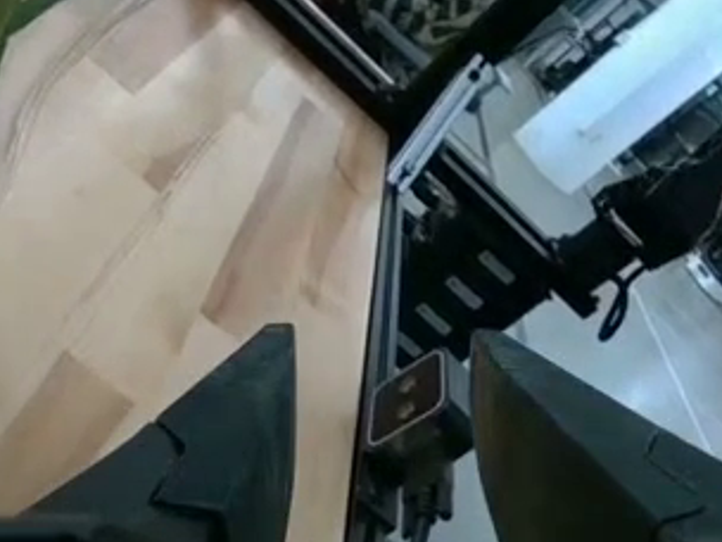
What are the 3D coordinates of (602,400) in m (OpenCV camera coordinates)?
(0.026, 0.014, 0.085)

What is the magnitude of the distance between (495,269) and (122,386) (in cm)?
56.1

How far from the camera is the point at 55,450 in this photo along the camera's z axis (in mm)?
235

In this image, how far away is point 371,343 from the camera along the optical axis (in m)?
0.43

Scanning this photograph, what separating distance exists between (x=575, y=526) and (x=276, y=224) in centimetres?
37.8

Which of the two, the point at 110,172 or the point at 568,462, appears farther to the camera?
the point at 110,172

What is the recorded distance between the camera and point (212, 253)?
374 millimetres

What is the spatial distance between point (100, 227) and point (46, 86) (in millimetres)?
152

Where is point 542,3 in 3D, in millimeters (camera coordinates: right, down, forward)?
(157, -232, 663)

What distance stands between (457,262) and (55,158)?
1.698ft

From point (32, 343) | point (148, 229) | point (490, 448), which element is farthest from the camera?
point (148, 229)

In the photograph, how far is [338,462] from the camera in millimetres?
341

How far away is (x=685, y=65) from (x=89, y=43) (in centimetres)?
457.2

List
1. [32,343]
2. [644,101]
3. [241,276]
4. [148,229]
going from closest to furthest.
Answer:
[32,343]
[148,229]
[241,276]
[644,101]

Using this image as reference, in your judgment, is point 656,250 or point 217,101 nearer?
point 217,101

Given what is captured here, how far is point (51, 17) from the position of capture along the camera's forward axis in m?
0.16

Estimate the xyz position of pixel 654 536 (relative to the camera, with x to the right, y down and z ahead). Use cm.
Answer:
(2.4, 2.1, 6.4)

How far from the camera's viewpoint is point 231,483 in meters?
0.06

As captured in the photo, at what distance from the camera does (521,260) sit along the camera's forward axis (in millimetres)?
784

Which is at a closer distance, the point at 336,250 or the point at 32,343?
the point at 32,343

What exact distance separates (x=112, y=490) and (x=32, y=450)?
188 millimetres

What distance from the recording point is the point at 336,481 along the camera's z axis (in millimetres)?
330

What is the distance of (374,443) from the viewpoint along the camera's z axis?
0.34m
